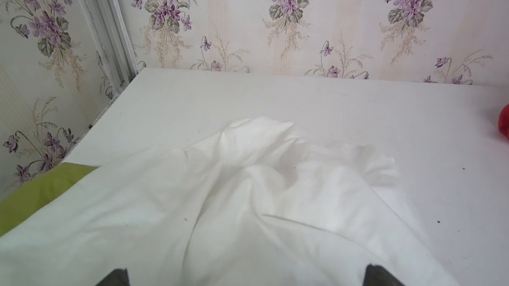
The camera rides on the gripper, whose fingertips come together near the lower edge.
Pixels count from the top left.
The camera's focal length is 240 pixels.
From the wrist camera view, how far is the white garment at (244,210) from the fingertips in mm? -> 89
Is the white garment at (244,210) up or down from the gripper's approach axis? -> down
